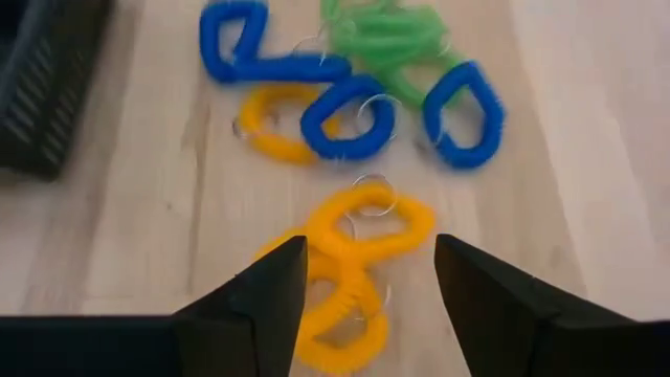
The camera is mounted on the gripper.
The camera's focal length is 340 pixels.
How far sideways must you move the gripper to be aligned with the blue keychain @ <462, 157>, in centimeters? Right 5 cm.
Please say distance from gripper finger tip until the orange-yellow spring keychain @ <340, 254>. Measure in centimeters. 4 cm.
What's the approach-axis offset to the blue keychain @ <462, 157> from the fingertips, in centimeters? 7 cm.
